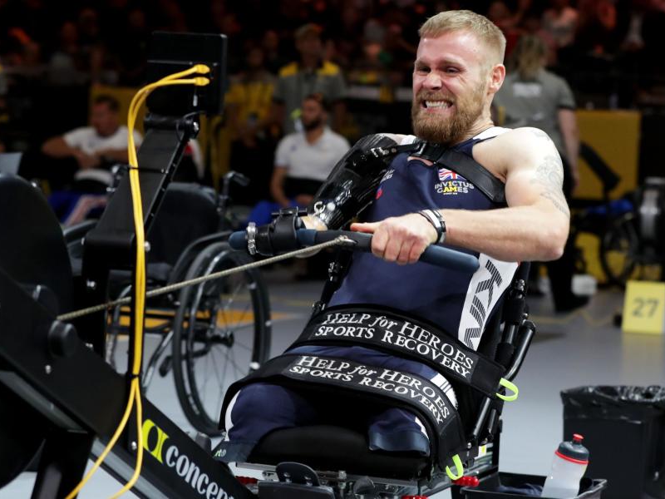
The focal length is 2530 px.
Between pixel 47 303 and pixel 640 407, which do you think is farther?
pixel 640 407

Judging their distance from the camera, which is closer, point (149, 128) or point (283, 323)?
point (149, 128)

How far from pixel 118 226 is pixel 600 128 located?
49.3 feet

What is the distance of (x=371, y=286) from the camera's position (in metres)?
5.70

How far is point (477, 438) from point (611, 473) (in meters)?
2.36

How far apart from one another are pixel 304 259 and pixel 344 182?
11977mm

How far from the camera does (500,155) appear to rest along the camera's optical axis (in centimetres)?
571

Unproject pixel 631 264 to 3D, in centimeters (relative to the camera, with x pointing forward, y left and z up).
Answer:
(1640, -193, -9)

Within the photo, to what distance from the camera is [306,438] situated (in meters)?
5.15

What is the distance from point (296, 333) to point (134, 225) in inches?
342

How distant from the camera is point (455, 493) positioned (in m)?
6.67

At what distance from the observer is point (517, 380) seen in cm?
1112

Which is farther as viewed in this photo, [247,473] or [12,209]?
[247,473]

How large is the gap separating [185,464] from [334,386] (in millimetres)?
465

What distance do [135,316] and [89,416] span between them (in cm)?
29

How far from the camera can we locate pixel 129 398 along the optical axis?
446cm

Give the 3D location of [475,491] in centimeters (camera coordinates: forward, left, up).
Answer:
(608, -34, -58)

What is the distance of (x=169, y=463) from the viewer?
473 centimetres

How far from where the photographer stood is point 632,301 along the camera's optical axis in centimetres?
1439

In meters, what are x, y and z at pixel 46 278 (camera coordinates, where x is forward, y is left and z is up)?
(4.32, 0.49, -0.05)

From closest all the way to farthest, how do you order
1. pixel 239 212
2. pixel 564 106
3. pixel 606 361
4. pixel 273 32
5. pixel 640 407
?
pixel 640 407 < pixel 606 361 < pixel 564 106 < pixel 239 212 < pixel 273 32

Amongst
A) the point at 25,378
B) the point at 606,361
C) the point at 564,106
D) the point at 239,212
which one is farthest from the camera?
the point at 239,212

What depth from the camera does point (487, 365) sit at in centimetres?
551
